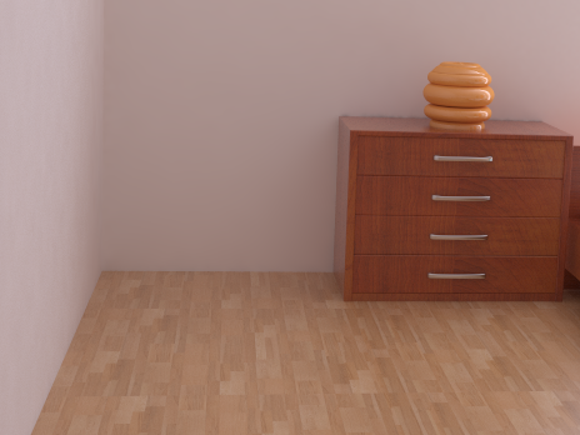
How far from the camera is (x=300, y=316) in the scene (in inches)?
150

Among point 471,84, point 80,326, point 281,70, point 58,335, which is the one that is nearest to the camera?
point 58,335

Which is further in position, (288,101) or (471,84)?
(288,101)

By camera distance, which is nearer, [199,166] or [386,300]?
[386,300]

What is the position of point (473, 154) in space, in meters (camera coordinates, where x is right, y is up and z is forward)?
(0.65, 0.22, 3.92)

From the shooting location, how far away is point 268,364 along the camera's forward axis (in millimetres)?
3342

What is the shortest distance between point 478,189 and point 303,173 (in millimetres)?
727

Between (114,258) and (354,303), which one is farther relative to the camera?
(114,258)

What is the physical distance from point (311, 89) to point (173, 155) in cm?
58

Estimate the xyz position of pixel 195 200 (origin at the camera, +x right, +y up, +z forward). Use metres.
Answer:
(-0.36, 0.07, 4.31)

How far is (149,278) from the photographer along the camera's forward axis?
4259mm

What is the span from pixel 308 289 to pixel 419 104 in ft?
2.75

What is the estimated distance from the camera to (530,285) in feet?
13.2

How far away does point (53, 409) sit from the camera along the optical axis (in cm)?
299

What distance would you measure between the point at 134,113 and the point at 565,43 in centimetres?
169

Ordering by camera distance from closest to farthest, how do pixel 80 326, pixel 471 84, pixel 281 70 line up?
pixel 80 326 < pixel 471 84 < pixel 281 70

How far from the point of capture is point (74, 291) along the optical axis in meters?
3.56

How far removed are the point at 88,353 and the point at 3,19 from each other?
53.9 inches

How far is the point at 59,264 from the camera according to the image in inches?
127

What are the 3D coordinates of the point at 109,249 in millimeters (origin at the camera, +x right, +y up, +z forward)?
(-683, -118, 4332)

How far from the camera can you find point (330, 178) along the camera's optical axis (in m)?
4.32

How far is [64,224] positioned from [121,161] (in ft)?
3.28

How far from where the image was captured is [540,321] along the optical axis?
3.80 m
